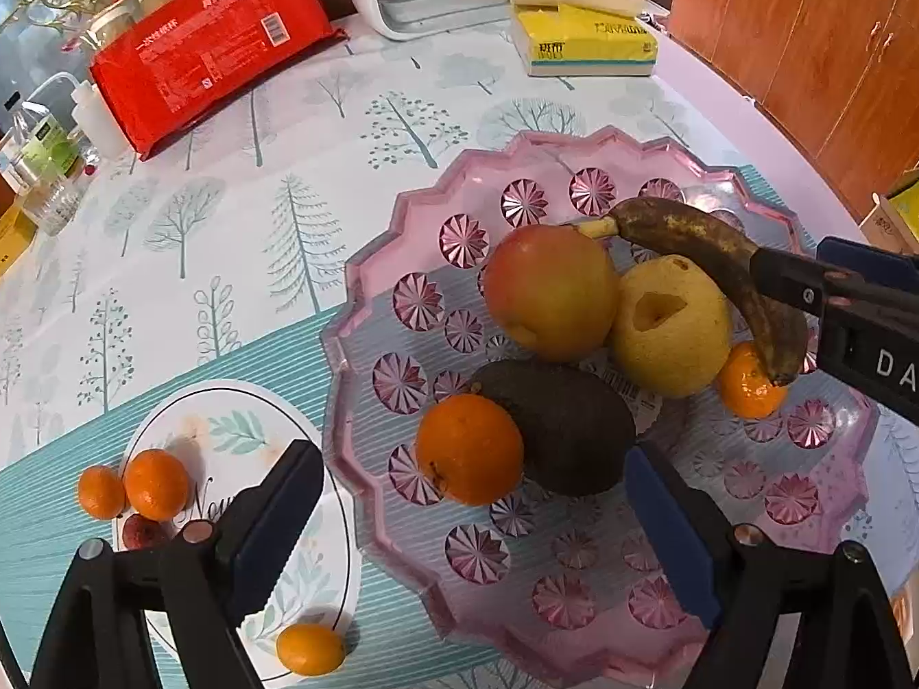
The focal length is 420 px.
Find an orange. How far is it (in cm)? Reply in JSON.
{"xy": [469, 448], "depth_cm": 14.7}
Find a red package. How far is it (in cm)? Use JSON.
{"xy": [256, 15], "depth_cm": 33.2}
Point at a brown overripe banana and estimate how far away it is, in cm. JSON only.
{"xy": [663, 225], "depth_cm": 19.9}
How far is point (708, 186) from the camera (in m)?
0.210
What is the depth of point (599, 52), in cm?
32.5
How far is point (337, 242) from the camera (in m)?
0.281
